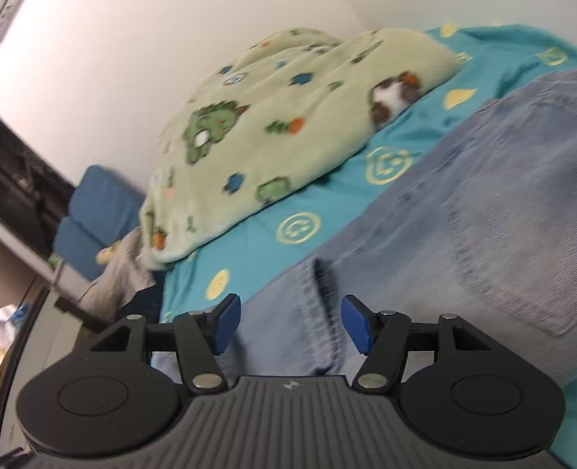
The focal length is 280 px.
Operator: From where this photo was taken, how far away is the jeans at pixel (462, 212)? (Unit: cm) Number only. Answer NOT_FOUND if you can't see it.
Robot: 17.4
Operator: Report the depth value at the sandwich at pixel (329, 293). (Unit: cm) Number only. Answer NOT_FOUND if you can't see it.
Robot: NOT_FOUND
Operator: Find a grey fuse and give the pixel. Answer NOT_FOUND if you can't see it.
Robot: NOT_FOUND
